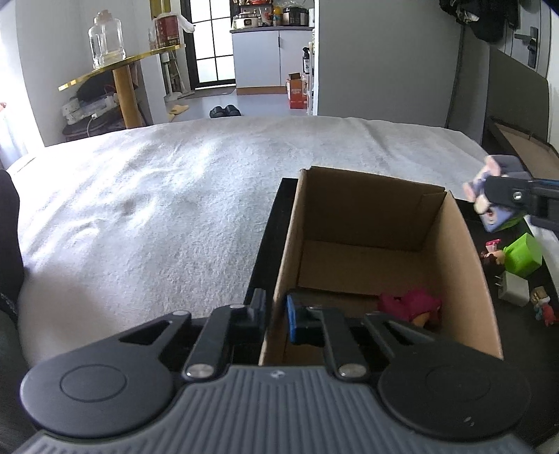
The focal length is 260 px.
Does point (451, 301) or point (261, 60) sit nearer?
point (451, 301)

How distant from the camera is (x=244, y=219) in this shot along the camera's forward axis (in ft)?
1.05

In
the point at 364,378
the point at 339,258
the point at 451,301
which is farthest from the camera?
the point at 339,258

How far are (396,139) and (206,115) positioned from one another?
1.80 metres

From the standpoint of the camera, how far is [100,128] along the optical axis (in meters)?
1.02

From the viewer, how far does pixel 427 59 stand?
104.2 cm

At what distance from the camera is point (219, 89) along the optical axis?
2.55 meters

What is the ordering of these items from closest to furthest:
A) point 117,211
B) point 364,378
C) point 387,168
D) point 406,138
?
1. point 364,378
2. point 117,211
3. point 387,168
4. point 406,138

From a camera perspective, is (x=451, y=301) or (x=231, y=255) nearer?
(x=451, y=301)

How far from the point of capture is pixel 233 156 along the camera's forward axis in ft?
1.53

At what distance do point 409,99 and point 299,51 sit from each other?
1278 millimetres

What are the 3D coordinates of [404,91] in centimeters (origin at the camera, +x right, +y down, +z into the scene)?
(73.7, -81.5, 121.1)

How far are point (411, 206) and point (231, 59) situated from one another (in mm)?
2973

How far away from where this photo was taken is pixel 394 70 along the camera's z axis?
1133 mm

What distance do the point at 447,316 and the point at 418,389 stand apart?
0.17 m

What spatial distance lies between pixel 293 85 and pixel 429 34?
1110 mm

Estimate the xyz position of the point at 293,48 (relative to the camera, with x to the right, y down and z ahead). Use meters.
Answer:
(0.164, -1.696, 1.951)

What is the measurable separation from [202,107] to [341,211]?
2.32 meters

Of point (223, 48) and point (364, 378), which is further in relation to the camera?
point (223, 48)

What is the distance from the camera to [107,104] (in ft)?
3.51

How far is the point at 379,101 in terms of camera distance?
1280 millimetres

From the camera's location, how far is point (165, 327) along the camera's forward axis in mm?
83

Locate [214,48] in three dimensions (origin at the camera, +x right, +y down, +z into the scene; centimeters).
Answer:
(-68.7, -207.0, 232.4)
